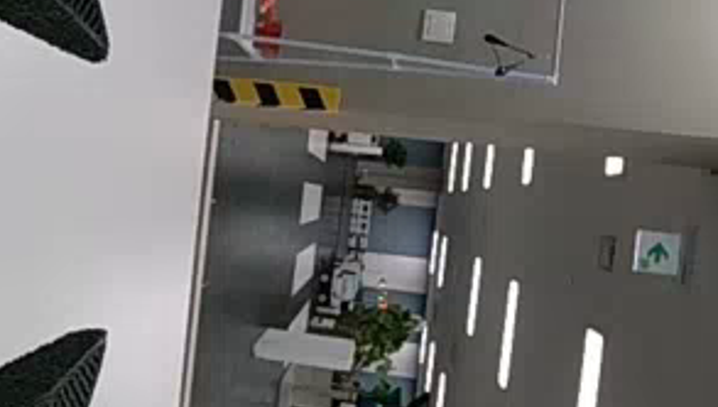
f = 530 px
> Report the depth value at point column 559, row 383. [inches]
Its depth is about 186.2 in.
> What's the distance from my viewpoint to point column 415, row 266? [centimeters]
I'd estimate 1039.9 cm.
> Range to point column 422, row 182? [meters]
10.531 m or so.
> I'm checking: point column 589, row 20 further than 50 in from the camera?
Yes.
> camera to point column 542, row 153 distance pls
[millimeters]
Close to 5959 mm.
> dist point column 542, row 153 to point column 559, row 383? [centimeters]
approx 245.5 cm
